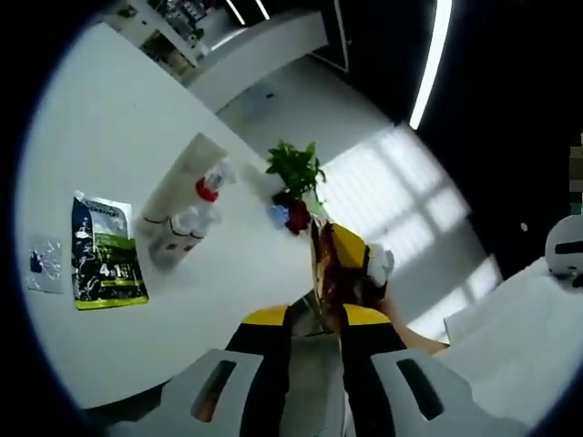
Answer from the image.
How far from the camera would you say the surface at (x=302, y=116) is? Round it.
I'd estimate 8 ft.

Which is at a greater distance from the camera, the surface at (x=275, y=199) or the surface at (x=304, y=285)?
The farther one is the surface at (x=275, y=199).

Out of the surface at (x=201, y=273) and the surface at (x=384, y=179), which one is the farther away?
The farther one is the surface at (x=384, y=179).

